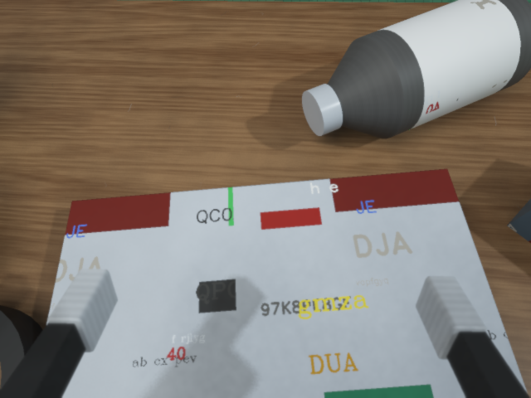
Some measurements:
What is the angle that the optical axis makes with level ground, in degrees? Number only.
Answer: 64
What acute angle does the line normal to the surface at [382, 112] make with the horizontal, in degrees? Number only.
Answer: 17
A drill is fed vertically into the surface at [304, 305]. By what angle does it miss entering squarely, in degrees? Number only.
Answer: 0
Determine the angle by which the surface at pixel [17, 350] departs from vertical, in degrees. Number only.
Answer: 90
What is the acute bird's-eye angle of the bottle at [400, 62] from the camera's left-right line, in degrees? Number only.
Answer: 24
